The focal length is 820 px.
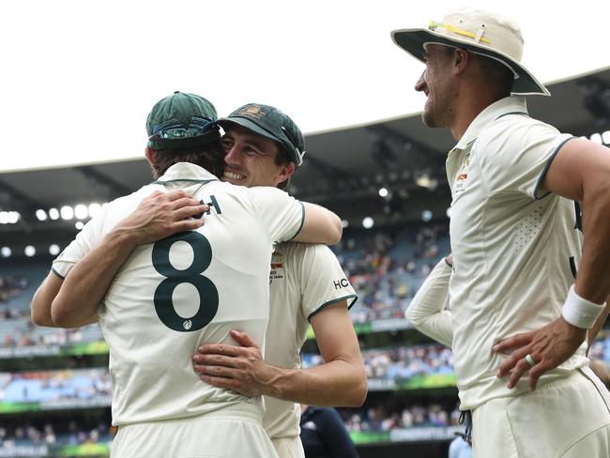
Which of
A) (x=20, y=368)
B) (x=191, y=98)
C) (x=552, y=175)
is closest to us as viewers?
(x=552, y=175)

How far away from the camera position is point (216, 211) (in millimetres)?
2674

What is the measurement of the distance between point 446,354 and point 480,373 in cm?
2218

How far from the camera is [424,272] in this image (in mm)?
26906

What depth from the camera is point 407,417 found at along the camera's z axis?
23.6 meters

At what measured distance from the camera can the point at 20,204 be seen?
30484 mm

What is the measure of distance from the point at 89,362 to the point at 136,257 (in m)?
27.4

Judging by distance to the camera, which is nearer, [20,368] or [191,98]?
[191,98]

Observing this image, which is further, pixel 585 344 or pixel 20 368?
pixel 20 368

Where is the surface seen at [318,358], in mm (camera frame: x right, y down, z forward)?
(421, 3990, 25375)

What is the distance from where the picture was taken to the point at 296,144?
3373mm

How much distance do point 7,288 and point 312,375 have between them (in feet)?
104

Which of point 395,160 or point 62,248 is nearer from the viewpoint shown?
point 395,160

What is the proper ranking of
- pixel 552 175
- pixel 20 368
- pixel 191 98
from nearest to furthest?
pixel 552 175
pixel 191 98
pixel 20 368

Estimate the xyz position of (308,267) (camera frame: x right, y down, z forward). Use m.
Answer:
(0.01, 0.14, 3.05)

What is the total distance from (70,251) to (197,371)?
657 millimetres

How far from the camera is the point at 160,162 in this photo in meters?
2.90

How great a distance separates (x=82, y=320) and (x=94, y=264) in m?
0.22

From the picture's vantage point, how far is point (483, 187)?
261 centimetres

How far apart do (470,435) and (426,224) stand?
27197 millimetres

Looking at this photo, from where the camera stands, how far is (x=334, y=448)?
5137 mm

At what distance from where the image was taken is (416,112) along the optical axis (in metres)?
24.4

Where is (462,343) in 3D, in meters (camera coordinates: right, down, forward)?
(0.52, 0.37, 2.70)
